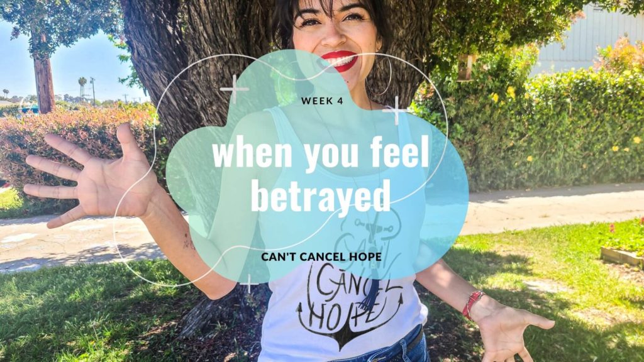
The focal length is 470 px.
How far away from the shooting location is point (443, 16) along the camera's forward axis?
358cm

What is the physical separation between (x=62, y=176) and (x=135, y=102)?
9.26 metres

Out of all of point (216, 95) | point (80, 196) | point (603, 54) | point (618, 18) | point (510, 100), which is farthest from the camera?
point (618, 18)

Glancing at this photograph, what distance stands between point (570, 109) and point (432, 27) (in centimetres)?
628

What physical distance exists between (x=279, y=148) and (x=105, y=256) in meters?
5.05

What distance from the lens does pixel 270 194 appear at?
3.95ft

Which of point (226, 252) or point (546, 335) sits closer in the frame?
point (226, 252)

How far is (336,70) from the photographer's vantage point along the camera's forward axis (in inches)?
51.4

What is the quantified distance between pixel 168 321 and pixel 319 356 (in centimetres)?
262

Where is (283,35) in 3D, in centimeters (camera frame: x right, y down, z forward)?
(-13, -50, 160)

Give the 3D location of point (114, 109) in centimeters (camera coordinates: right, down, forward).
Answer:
(-373, -129, 841)

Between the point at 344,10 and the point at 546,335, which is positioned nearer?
the point at 344,10

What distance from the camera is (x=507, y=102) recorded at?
321 inches

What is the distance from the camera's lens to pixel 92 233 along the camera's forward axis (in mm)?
6379

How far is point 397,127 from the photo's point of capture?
1.43m

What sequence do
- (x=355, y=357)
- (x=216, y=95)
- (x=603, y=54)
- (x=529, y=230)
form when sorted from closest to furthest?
1. (x=355, y=357)
2. (x=216, y=95)
3. (x=529, y=230)
4. (x=603, y=54)

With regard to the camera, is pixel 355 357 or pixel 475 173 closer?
pixel 355 357

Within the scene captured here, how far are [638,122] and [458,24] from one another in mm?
7107

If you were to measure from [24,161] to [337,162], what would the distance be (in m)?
7.65

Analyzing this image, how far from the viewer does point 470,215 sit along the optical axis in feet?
22.9

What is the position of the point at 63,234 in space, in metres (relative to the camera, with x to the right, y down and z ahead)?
(-3.55, 0.73, 6.45)

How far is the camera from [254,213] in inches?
46.8

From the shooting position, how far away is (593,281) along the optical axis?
4441 mm
